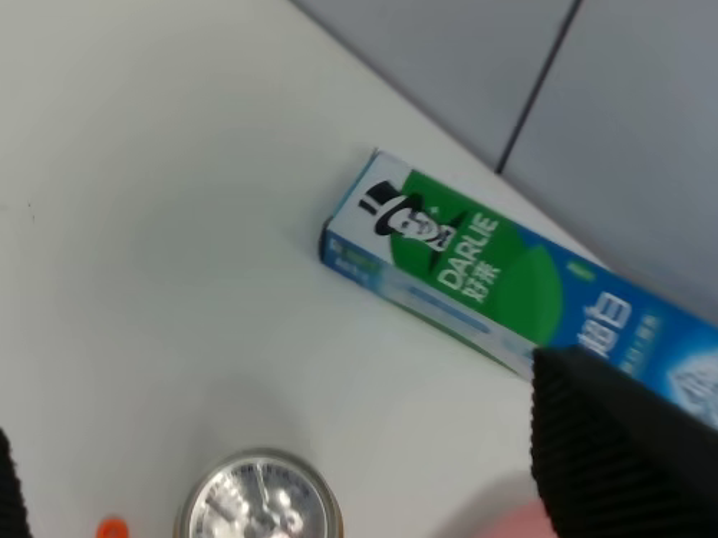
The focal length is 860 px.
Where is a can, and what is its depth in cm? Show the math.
Pixel: (260, 520)
Edges: (177, 517), (341, 517)
Size in the image = 341 - 177 = 164 px
True size ≈ 6.0 cm
Depth = focal length * true size / size in the image = 860 * 6.0 / 164 = 31.5 cm
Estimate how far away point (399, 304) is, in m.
0.445
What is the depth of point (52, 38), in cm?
51.9
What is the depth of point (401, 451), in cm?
41.3
